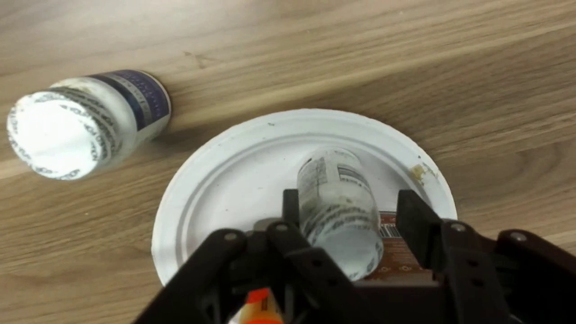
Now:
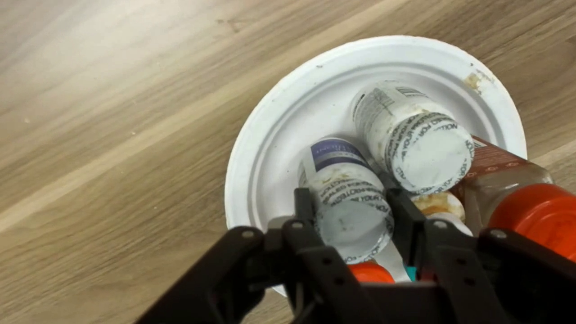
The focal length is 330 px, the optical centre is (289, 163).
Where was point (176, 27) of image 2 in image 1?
[142, 48]
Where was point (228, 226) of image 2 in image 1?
[152, 251]
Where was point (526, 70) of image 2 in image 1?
[474, 170]
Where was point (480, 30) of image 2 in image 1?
[438, 124]
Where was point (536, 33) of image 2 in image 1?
[490, 139]
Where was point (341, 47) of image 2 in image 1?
[296, 111]
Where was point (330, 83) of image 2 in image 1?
[280, 141]
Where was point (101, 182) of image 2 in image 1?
[36, 177]
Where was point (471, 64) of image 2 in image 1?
[419, 156]
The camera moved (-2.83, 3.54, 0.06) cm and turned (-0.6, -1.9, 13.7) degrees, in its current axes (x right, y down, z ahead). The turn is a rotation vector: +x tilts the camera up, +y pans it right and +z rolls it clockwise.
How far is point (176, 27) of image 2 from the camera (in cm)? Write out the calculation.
In image 1: (142, 48)
Lens distortion: small
With the camera's turn undone = (142, 48) rotated by (0.6, 1.9, -13.7) degrees = (131, 82)
Parallax in y = 82 − 27 = 55 px
Pixels from centre = 82 − 163 = -81 px
Depth = (focal length × move down − pixels from centre × move ahead) / parallax = (330 × 3.54 − (-81) × 0.06) / 55 = (1168.2 − (-4.86)) / 55 = 1173.06 / 55 = 21.3 cm
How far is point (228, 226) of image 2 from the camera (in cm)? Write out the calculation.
In image 1: (152, 251)
Lens distortion: small
With the camera's turn undone = (152, 251) rotated by (0.6, 1.9, -13.7) degrees = (189, 274)
Parallax in y = 274 − 226 = 48 px
Pixels from centre = 274 − 163 = 111 px
Depth = (focal length × move down − pixels from centre × move ahead) / parallax = (330 × 3.54 − 111 × 0.06) / 48 = (1168.2 − 6.66) / 48 = 1161.54 / 48 = 24.2 cm
